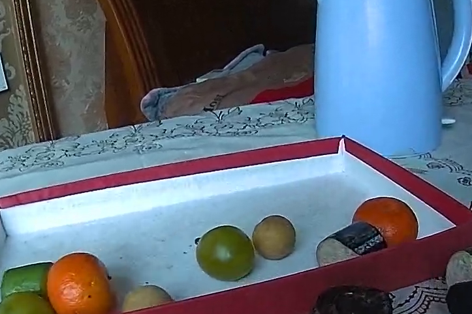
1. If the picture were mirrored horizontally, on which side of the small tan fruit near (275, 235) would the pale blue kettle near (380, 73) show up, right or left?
Left
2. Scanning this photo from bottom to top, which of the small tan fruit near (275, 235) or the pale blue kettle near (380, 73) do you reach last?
The pale blue kettle
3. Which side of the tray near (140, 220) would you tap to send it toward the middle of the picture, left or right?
Left
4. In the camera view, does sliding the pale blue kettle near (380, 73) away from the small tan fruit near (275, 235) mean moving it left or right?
Right
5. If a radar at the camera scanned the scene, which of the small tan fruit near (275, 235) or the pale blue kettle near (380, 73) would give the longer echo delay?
The pale blue kettle
